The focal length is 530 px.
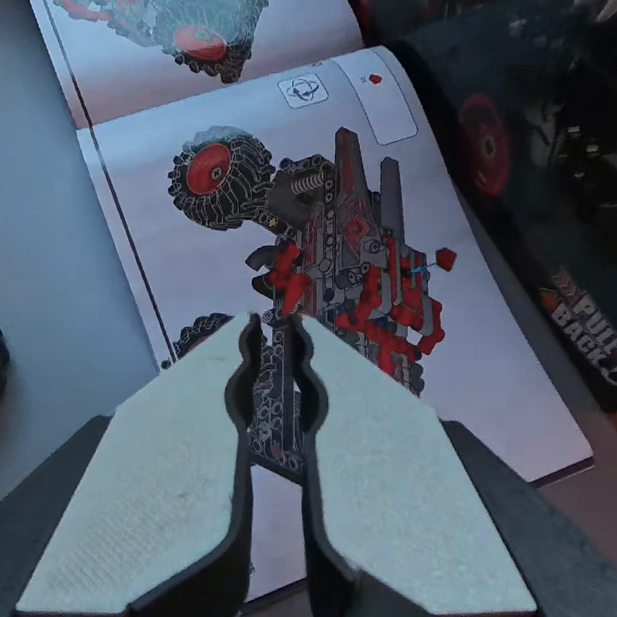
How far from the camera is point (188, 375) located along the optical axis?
10.4 cm

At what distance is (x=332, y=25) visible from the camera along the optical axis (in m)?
0.236

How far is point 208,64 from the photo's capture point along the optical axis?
0.224m

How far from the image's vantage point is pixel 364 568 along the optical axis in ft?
0.216

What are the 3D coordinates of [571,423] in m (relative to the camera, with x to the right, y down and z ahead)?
(0.089, 0.040, 0.181)

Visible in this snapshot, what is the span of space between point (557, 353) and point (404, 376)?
0.185ft

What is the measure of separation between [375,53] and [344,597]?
8.25 inches

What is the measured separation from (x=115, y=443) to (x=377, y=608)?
0.163ft

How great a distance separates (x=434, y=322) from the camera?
0.192 metres

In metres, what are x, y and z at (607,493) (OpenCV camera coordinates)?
(0.097, 0.061, 0.172)

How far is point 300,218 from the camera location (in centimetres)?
19.8

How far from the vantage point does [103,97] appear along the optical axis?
21.1 cm

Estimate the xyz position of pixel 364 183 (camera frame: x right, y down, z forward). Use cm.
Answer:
(2.0, -4.5, 20.4)

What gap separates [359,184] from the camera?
20.3 centimetres

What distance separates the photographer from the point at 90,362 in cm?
17.6
